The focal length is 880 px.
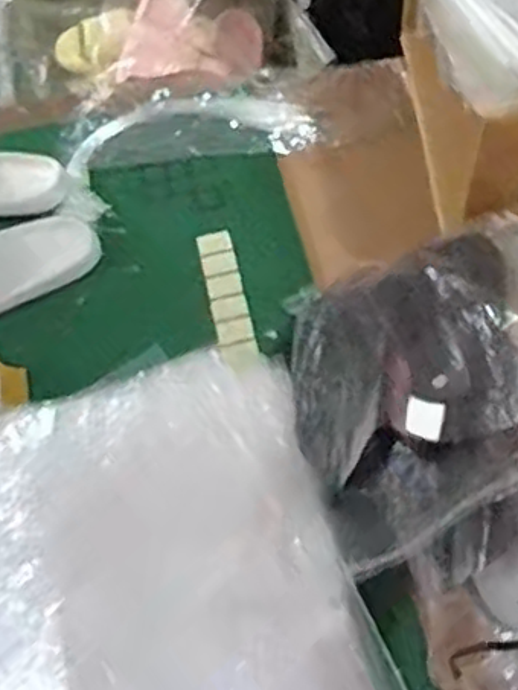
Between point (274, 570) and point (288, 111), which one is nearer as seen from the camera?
point (274, 570)

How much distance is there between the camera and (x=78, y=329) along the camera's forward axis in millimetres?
935

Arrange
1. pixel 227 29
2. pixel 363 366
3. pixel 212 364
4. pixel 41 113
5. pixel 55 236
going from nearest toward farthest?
pixel 363 366
pixel 212 364
pixel 55 236
pixel 41 113
pixel 227 29

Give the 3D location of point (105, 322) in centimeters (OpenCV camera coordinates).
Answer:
(-15.9, -2.5, 93.3)

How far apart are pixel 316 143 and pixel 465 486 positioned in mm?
521

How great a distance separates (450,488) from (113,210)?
0.520 meters

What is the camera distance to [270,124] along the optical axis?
1.056 metres

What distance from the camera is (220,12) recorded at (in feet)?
4.206

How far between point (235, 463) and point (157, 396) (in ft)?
0.361

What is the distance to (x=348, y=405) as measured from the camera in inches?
28.74

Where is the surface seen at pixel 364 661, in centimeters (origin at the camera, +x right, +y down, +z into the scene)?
(8.6, 25.3, 70.9)

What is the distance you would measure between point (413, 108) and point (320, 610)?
24.01 inches

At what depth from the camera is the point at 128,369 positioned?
2.886ft

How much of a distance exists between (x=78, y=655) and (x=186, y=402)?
0.237 meters

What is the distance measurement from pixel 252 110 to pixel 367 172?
0.570 ft

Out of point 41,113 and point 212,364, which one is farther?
point 41,113

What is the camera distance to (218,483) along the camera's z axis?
0.795 meters

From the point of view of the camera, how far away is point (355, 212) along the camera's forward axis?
971mm

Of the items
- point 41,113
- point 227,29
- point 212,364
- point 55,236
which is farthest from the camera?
point 227,29

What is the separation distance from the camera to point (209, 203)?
1009 millimetres

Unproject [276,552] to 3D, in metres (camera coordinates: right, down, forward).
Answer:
(0.016, 0.176, 0.755)

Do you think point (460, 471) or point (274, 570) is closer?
point (460, 471)

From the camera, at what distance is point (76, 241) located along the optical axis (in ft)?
3.208
